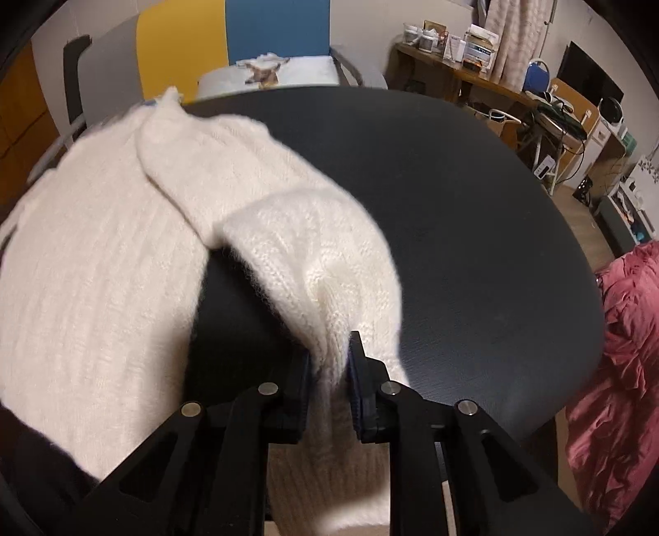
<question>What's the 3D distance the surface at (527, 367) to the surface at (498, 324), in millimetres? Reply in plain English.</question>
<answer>Between the surface at (527, 367) and the surface at (498, 324), the distance is 54 millimetres.</answer>
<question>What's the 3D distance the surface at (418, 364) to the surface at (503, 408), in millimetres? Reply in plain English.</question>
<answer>Between the surface at (418, 364) and the surface at (503, 408), the distance is 91 millimetres.</answer>
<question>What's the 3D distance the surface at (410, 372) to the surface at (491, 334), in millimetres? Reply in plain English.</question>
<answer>Between the surface at (410, 372) and the surface at (491, 334), the distance is 87 millimetres.</answer>
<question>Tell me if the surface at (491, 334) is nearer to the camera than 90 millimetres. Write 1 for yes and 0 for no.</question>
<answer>0</answer>
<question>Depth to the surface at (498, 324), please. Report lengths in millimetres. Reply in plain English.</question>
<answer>The surface at (498, 324) sits 188 millimetres from the camera.</answer>
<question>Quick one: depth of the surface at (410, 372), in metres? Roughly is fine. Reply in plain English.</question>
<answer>From the lens, the surface at (410, 372) is about 0.17 metres away.</answer>
